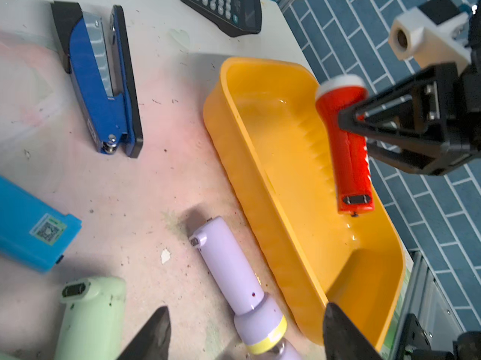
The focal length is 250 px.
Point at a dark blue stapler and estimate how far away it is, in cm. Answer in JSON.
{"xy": [111, 113], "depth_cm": 22.3}
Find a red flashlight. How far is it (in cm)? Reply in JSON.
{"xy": [341, 91], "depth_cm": 21.9}
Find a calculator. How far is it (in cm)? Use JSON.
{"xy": [226, 3], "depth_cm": 42.8}
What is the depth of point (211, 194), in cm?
29.4
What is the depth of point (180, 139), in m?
0.293
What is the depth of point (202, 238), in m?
0.235
